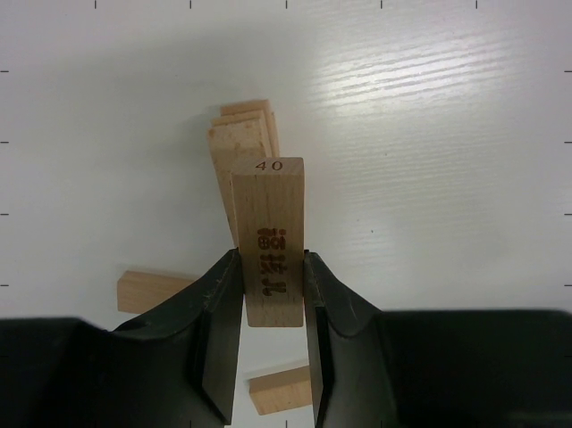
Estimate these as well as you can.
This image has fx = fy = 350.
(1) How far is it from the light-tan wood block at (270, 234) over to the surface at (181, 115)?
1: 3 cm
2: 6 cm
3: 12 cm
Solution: 3
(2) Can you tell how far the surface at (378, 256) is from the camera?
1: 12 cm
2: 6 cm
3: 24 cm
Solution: 3
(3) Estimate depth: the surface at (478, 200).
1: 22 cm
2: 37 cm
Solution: 1
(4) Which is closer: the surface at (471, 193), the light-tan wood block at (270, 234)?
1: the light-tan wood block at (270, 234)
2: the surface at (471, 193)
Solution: 1
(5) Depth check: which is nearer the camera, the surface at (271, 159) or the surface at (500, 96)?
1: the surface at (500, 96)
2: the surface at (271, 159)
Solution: 2
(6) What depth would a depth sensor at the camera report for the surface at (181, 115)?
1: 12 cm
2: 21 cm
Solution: 2
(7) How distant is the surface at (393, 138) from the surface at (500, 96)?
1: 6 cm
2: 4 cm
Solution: 1
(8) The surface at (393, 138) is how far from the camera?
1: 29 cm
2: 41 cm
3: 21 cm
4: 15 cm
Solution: 3
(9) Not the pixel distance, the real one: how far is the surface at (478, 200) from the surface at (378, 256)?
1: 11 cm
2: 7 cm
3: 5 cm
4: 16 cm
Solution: 2
